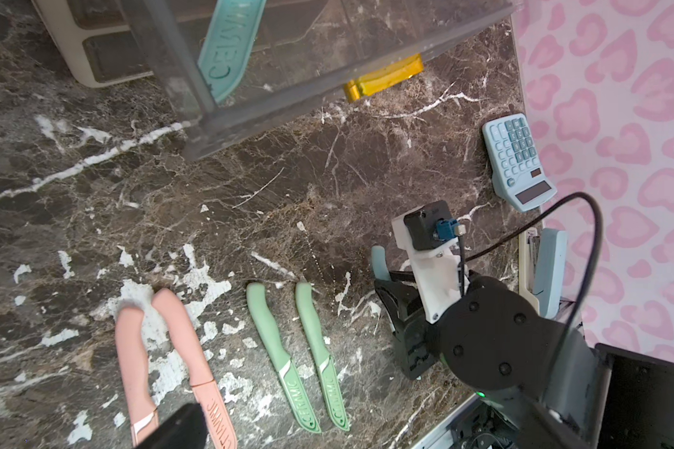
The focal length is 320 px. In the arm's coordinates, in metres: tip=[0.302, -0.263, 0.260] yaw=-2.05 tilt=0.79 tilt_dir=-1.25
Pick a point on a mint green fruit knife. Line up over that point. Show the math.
Mint green fruit knife: pixel (264, 321)
Where the gripper would land: (205, 312)
Error right in the image ≈ 0.051 m
Error up in the image ≈ -0.011 m
Image right, in the arm's axes = (cos(yaw), sin(yaw)) = (cos(-2.05), sin(-2.05)) = (-0.461, -0.887)
Image up, in the arm's axes = (-sin(yaw), cos(yaw)) = (0.887, -0.461)
Move = error right * image right + error up * image up = 0.051 * (-0.461, -0.887) + (-0.011) * (0.887, -0.461) = (-0.033, -0.040) m
New position = tip + move = (0.302, -0.263) + (-0.033, -0.040) = (0.269, -0.303) m
Length of the move = sqrt((-0.033)^2 + (-0.040)^2) = 0.052 m
Lined up before moving (within 0.02 m)? 0.052 >= 0.02, so no
